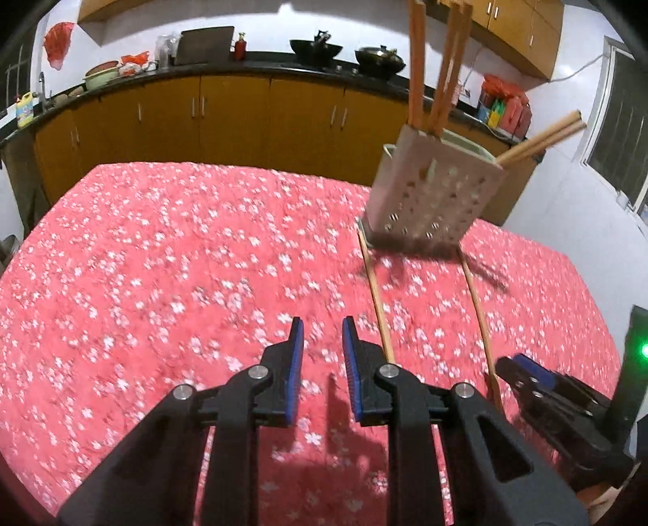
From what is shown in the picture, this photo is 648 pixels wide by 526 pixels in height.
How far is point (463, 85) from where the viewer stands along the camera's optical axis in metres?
1.35

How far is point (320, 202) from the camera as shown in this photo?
324 millimetres

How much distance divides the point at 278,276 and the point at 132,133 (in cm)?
159.4

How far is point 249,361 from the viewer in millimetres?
166

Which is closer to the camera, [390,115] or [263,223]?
[263,223]

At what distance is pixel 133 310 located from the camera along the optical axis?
0.542 ft

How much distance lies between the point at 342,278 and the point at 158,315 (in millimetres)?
172

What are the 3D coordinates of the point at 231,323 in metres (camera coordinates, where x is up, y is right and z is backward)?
(-0.047, -0.072, -0.184)

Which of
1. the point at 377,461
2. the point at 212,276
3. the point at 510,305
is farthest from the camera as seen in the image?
the point at 510,305

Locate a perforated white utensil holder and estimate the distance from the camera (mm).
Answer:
(431, 194), 229 mm

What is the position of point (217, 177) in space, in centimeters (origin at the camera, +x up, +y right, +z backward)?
(12.8, -15.5, -32.7)

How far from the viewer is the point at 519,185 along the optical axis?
139.9cm

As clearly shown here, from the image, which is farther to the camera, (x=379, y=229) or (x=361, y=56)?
(x=361, y=56)

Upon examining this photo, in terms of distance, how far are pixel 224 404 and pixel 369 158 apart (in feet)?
4.78

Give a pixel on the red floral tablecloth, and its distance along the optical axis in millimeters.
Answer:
(162, 263), 206 millimeters

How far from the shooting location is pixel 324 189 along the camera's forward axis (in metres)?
0.35

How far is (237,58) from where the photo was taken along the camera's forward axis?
1.18m

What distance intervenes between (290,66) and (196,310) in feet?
4.68

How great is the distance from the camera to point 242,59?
1.21 meters
